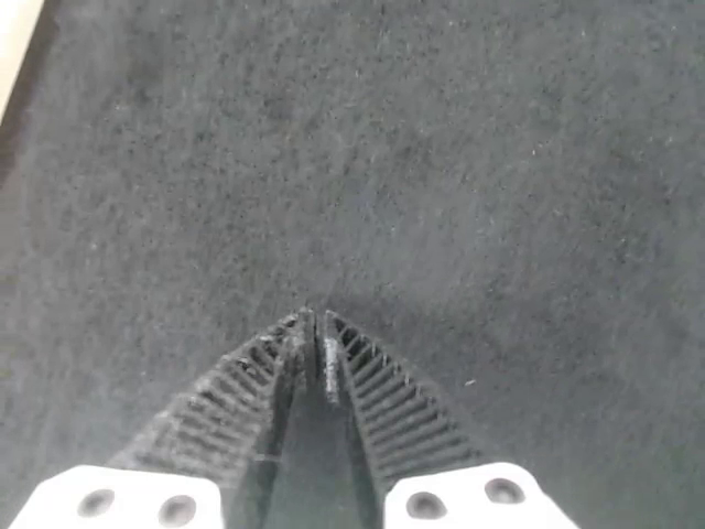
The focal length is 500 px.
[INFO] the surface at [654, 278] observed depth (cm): 14.4
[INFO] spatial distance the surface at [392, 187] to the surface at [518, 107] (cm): 4.3
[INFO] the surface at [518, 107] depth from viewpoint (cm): 14.1
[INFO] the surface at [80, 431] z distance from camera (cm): 12.3
